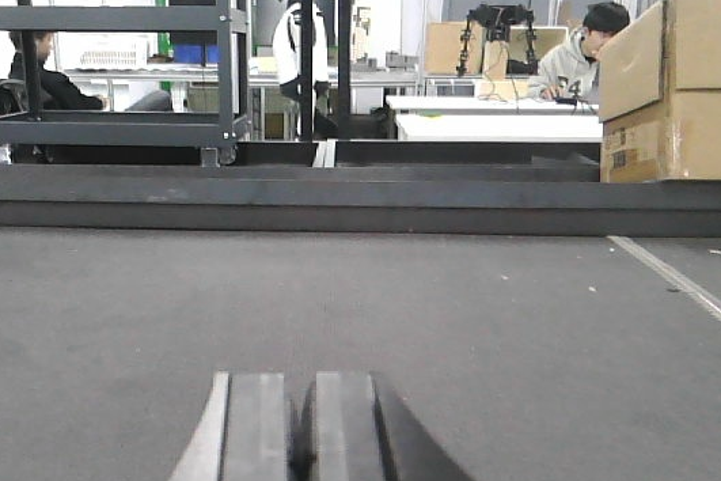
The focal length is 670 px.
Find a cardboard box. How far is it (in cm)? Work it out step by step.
Position in the image: (664, 68)
Edge pixels: (663, 0), (663, 178)
Apparent size = 178 - 0 = 178 px
Physical size ≈ 25.2 cm
Depth = focal length × physical size / apparent size = 670 × 25.2 / 178 = 94.9 cm
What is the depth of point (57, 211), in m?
1.031
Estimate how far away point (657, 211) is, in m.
0.953
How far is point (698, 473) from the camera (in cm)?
45.7
